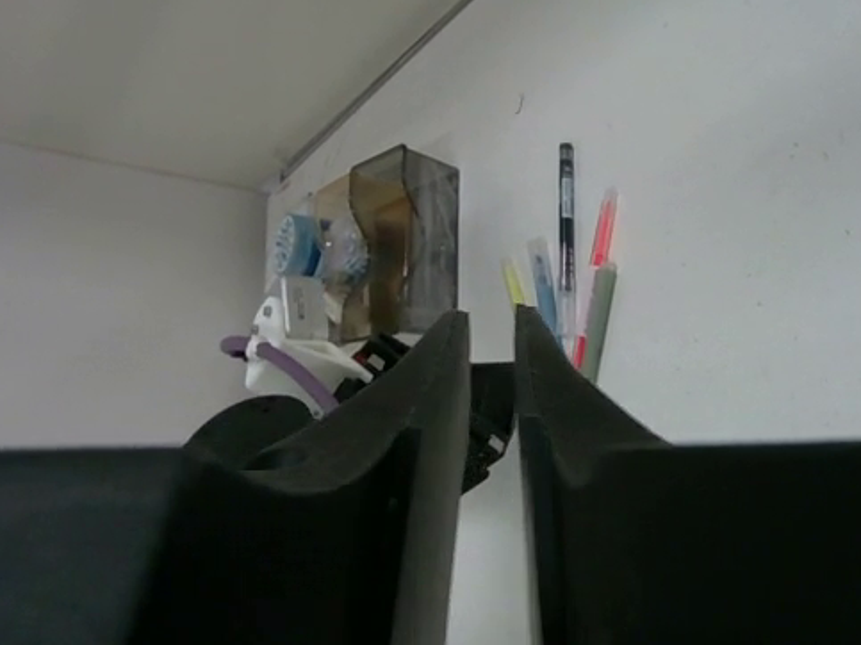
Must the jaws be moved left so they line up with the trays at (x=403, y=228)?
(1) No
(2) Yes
(2)

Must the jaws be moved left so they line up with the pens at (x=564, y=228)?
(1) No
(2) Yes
(1)

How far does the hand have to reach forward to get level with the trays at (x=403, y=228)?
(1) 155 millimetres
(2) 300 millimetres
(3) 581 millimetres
(2)

